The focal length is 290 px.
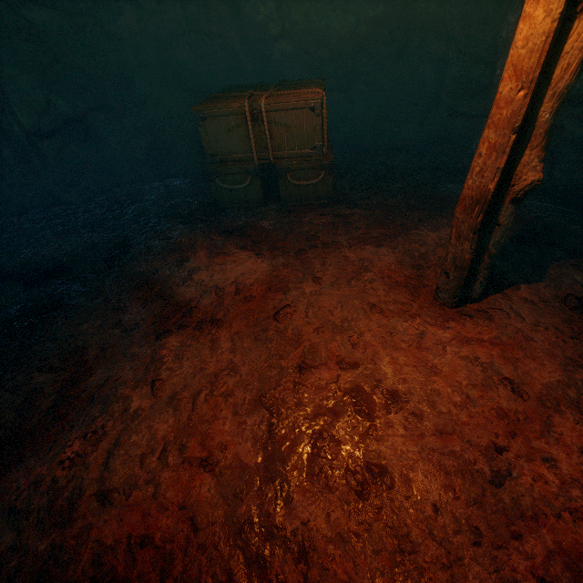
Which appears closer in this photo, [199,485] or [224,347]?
[199,485]

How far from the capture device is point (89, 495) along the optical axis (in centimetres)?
205

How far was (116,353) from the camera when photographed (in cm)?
318

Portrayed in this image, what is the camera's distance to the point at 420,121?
22.7 feet

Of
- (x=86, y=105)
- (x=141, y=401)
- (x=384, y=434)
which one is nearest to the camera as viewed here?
(x=384, y=434)

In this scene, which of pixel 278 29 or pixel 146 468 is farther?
pixel 278 29

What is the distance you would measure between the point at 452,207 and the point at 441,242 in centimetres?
114

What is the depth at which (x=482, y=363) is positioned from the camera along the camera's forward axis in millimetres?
2572

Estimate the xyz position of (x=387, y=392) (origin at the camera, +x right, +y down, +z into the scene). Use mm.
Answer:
(825, 864, 2502)

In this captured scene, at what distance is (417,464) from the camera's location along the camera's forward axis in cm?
208

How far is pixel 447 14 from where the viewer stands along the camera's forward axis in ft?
18.7

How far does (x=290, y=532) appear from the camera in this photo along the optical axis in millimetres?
1866

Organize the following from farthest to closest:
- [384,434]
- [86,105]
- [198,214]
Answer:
[86,105] > [198,214] > [384,434]

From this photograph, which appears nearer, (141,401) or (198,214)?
(141,401)

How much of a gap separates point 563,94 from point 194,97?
746 cm

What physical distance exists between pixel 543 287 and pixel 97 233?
268 inches

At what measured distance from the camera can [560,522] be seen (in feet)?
5.85

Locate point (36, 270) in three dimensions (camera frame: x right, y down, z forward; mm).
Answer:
(-4029, -339, 4613)

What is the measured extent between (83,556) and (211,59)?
938 cm

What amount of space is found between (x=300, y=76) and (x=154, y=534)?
9238 millimetres

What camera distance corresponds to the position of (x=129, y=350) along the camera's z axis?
10.3ft

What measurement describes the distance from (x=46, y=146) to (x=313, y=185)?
20.6 ft

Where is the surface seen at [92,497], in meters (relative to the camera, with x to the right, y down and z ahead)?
(-1.39, 1.44, 2.03)
